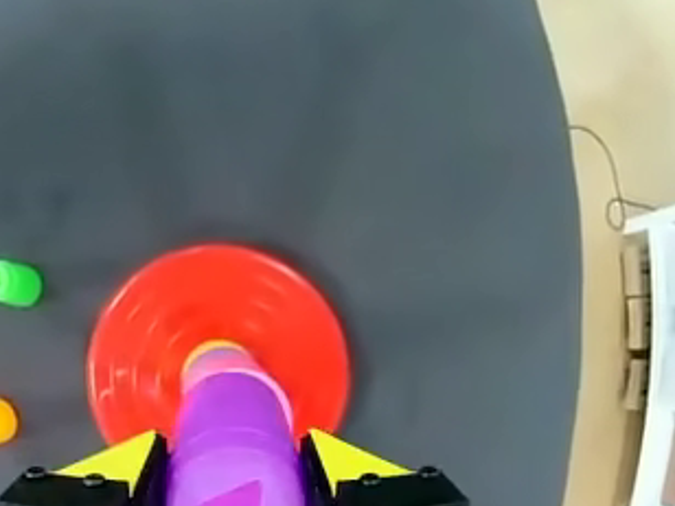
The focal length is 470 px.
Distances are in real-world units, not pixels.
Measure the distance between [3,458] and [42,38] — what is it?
1.093 ft

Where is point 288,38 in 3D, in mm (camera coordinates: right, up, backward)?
(-34, 175, -349)

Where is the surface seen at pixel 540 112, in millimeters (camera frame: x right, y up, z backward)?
(203, 136, -411)

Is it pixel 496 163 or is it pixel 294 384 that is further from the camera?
pixel 496 163

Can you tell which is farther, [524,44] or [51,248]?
[524,44]

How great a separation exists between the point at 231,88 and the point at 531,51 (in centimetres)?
31.8

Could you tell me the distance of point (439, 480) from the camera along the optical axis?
8.8 centimetres

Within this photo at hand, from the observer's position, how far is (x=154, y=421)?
0.835 feet

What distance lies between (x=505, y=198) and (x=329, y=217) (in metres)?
0.158

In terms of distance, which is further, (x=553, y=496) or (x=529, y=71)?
(x=529, y=71)

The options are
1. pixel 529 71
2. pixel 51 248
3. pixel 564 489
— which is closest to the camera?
pixel 51 248

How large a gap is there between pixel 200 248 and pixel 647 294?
1.526 meters

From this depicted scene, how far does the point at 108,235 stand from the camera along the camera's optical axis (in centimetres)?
28.6

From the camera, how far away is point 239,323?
28.0 centimetres

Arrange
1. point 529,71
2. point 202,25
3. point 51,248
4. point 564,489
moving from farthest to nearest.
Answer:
point 529,71 → point 564,489 → point 202,25 → point 51,248

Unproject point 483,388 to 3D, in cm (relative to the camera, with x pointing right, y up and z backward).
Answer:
(11.8, -10.4, -34.3)

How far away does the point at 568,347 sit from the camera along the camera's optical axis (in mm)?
372

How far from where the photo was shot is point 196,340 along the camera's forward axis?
0.887ft

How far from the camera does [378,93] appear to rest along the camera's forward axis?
0.361m

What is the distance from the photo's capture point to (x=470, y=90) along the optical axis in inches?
15.32

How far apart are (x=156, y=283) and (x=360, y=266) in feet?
0.464

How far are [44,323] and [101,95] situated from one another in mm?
174

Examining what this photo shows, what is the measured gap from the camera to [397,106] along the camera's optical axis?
1.194ft
